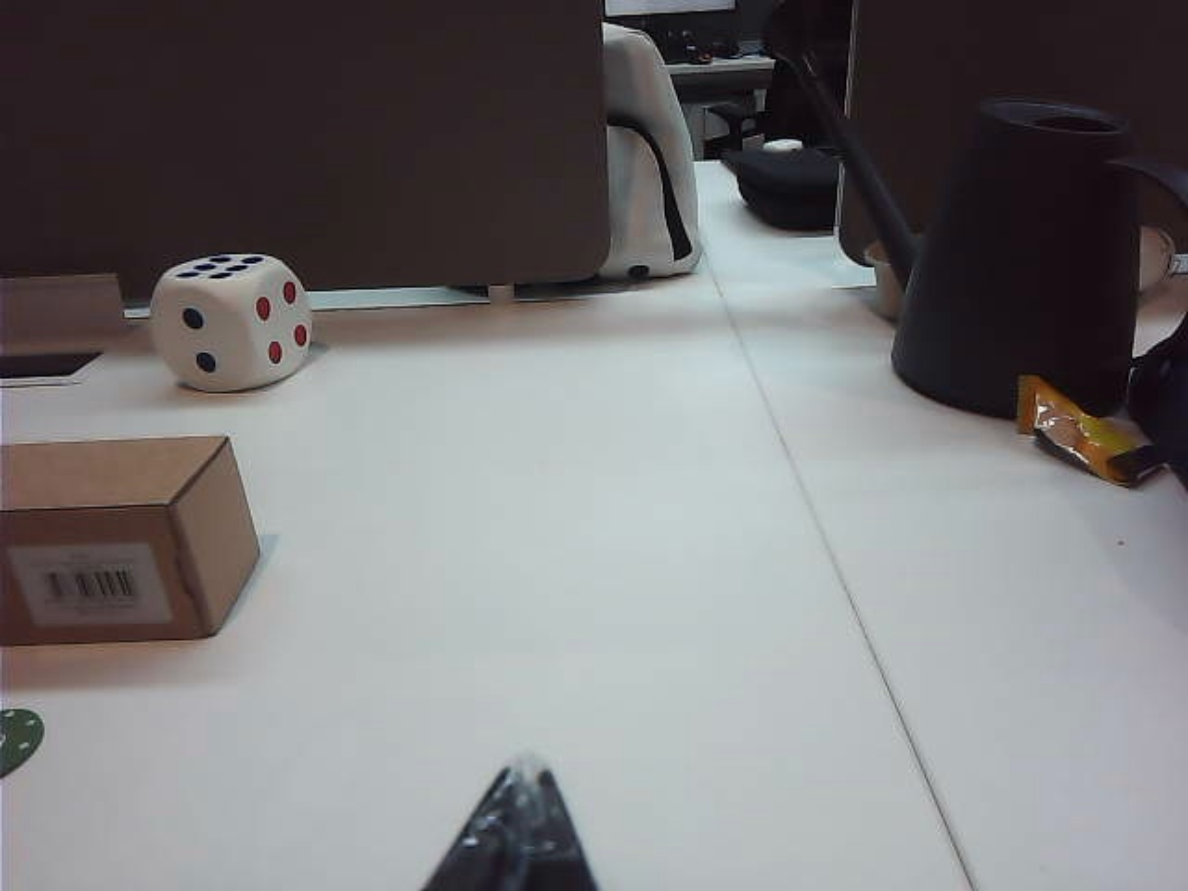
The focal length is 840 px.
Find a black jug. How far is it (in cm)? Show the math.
Pixel: (1020, 257)
Edges: (893, 365), (983, 104)
Apparent span = √((983 − 893)² + (365 − 104)²) = 276 px
Actual span ≈ 17.3 cm
Distance from the camera = focal length × actual span / apparent span = 840 × 17.3 / 276 = 52.7 cm
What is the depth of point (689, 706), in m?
0.32
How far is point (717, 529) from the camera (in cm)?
42.8
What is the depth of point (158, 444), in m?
0.39
